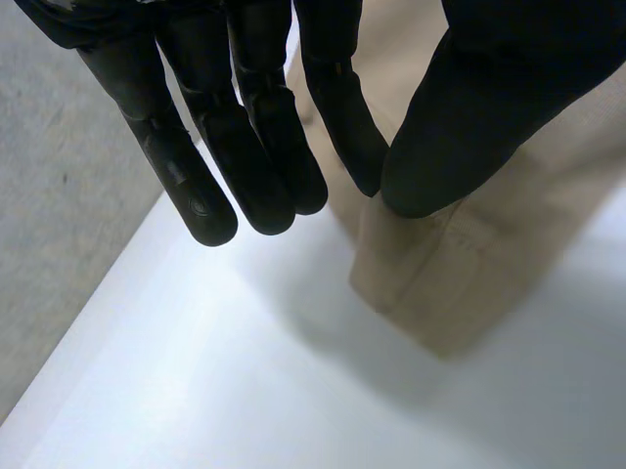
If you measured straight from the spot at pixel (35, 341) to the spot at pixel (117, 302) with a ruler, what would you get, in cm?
17.1 centimetres.
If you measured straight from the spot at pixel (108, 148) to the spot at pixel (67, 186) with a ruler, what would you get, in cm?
6.5 centimetres.
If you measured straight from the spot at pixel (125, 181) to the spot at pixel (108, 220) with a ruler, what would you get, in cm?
5.4 centimetres.
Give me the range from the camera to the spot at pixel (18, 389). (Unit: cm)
45.1 centimetres.
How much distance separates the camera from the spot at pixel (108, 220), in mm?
481 millimetres.
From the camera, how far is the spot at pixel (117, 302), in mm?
379 millimetres.
